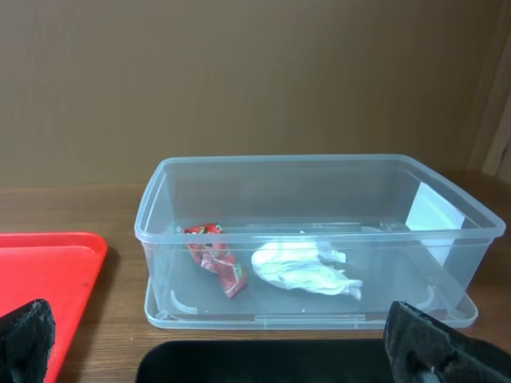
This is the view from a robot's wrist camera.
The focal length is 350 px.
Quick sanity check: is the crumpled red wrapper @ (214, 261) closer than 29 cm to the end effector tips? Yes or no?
yes
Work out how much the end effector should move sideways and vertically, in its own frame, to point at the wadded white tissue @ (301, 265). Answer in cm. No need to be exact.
7 cm right, 11 cm down
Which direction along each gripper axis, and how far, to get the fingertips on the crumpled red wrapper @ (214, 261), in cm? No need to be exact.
1 cm left, 11 cm down, 17 cm forward
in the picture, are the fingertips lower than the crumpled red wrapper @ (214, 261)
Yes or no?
yes
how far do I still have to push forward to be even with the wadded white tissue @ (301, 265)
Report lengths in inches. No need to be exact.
7 in
